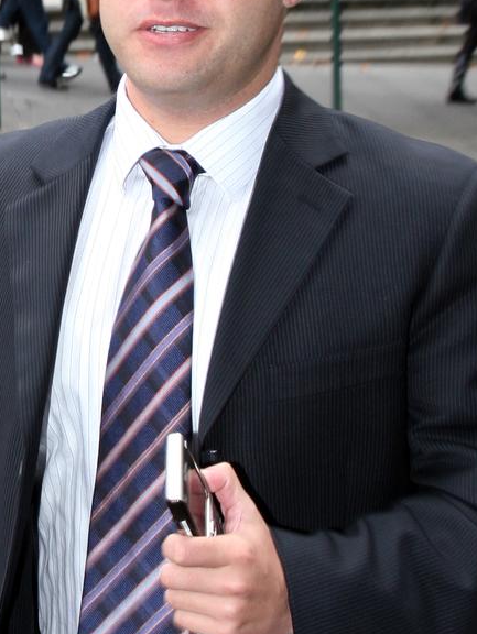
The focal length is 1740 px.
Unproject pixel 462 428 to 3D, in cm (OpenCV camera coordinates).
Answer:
(27, 13, 208)

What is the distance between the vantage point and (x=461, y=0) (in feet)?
50.9

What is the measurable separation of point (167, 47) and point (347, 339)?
16.9 inches

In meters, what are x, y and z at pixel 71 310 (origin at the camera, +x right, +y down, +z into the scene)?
(-0.22, -0.01, 2.28)

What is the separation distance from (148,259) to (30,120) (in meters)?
13.0

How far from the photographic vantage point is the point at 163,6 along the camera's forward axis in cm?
218

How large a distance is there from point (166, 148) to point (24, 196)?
0.22 metres

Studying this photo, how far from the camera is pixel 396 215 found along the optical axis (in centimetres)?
218

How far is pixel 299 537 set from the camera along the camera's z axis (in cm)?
195

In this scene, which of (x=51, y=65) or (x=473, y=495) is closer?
(x=473, y=495)

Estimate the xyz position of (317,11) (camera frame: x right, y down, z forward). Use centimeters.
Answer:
(95, -367, 2078)

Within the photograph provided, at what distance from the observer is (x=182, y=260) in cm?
220

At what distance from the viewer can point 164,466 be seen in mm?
2106

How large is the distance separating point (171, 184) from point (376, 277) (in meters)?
0.30

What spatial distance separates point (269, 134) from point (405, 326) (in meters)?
0.34

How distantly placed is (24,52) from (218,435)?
1632cm

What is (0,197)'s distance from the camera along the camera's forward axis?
2.37 metres

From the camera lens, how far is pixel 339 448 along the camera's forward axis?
213cm

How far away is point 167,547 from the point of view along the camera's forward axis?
1751 mm

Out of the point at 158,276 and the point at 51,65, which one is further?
the point at 51,65
